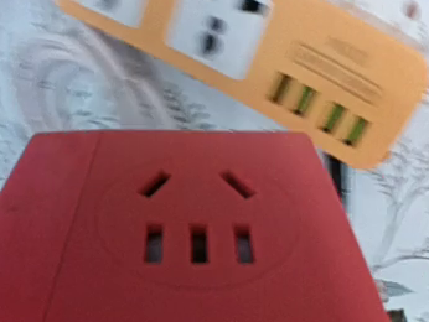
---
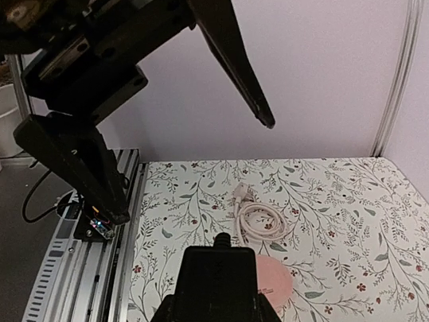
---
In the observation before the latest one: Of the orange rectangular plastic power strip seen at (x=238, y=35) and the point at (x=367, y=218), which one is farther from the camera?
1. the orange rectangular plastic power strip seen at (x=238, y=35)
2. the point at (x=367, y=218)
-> 2. the point at (x=367, y=218)
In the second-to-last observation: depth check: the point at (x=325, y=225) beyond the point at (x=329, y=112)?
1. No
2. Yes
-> 1. No
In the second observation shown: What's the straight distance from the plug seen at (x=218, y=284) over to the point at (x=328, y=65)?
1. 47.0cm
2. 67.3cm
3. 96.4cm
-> 2. 67.3cm
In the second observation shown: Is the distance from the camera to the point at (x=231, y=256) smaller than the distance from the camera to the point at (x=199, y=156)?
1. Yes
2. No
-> 1. Yes
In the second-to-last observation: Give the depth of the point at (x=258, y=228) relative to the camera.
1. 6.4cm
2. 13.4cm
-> 1. 6.4cm
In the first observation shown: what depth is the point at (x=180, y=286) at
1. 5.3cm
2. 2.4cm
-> 1. 5.3cm
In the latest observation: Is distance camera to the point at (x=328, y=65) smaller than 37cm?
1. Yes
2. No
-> 2. No
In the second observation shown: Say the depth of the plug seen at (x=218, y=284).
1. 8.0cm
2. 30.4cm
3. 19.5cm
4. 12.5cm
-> 1. 8.0cm
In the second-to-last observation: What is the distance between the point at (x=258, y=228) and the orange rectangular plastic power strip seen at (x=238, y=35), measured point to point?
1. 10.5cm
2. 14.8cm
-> 1. 10.5cm
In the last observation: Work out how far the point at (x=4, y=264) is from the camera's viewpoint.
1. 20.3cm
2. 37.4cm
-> 2. 37.4cm
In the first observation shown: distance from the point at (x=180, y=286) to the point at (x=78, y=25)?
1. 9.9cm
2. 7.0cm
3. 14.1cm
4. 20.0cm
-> 4. 20.0cm
